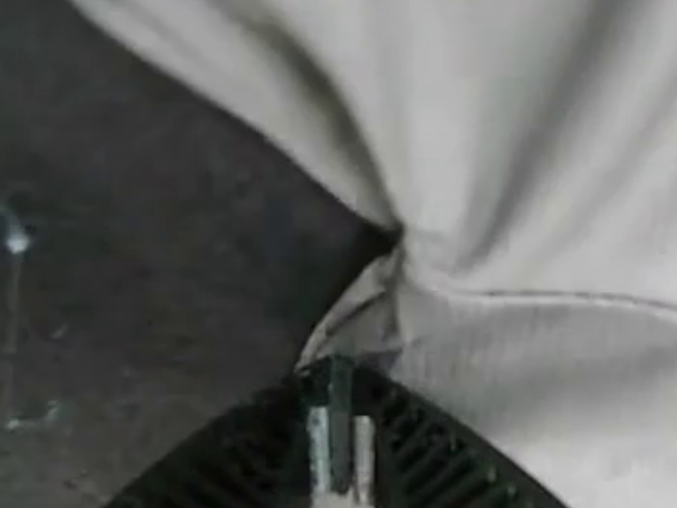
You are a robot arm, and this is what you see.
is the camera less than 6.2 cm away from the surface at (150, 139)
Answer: No
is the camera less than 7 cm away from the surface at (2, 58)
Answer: No
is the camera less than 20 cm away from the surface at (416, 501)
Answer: Yes
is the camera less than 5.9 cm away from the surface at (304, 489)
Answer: No
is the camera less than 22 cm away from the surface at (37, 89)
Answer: Yes
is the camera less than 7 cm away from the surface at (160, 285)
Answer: No
